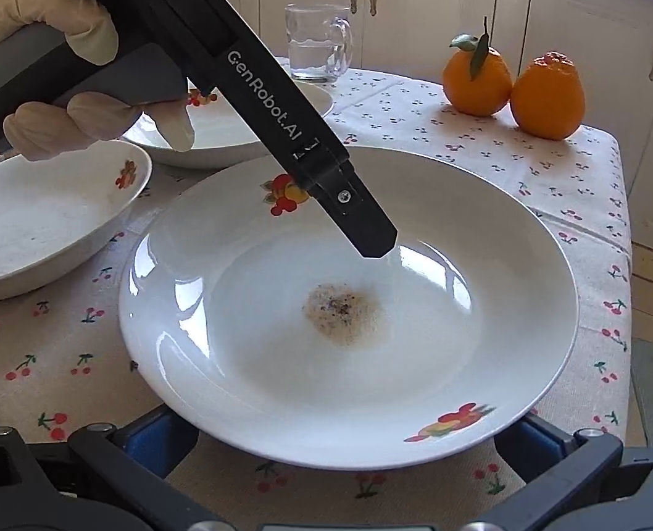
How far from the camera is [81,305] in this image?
212 millimetres

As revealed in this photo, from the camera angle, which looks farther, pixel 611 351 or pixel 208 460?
pixel 611 351

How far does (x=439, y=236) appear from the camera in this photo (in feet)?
0.667

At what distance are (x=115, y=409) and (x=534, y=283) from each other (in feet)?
0.560

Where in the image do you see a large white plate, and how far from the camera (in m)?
(253, 340), 0.166 m

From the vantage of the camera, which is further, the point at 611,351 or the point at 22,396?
the point at 611,351

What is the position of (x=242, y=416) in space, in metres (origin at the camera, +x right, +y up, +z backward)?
(-0.025, -0.045, -0.131)

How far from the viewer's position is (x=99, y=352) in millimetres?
187

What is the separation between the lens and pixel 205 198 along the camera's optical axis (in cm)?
19.7

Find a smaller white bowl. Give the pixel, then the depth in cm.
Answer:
[24,235], 25.4 cm

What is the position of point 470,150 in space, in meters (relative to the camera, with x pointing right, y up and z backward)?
(0.126, 0.103, -0.385)

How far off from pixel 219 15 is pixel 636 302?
50.38 inches

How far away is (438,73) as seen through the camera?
3.865 feet

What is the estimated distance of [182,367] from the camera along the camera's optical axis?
13.9 cm

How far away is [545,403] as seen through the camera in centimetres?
16.8

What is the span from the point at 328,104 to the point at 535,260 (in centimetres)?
25.3

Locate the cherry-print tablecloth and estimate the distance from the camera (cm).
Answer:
(55, 365), 17.8 cm

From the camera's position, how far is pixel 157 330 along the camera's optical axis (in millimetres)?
146

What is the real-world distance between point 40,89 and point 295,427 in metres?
0.154
